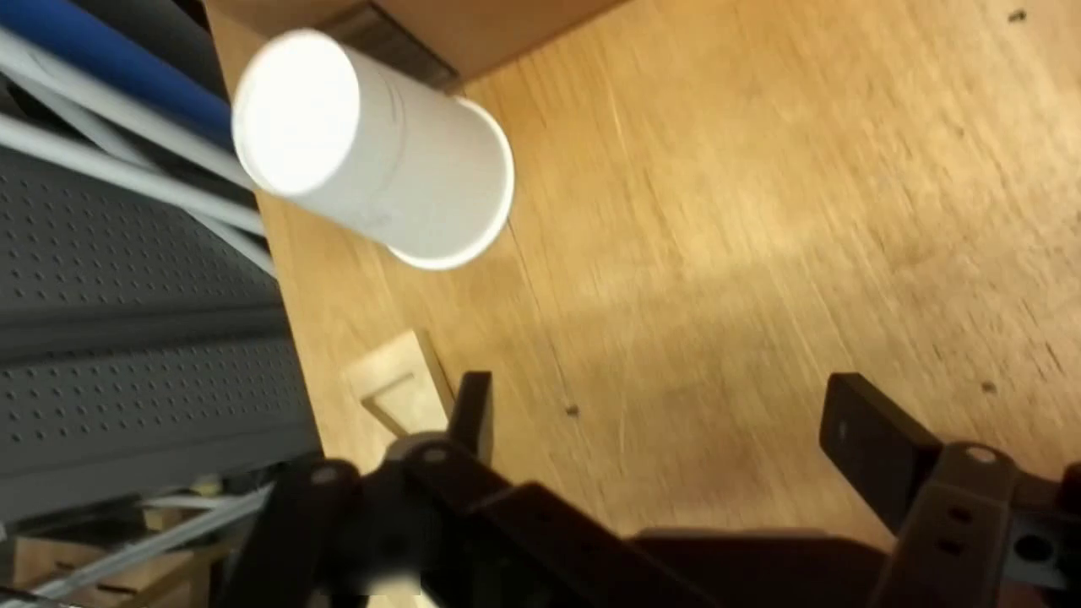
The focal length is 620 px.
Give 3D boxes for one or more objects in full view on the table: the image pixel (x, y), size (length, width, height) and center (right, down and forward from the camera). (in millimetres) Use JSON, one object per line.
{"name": "white paper cup", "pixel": [323, 127], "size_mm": [72, 68, 113], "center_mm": [-62, -63, 278]}

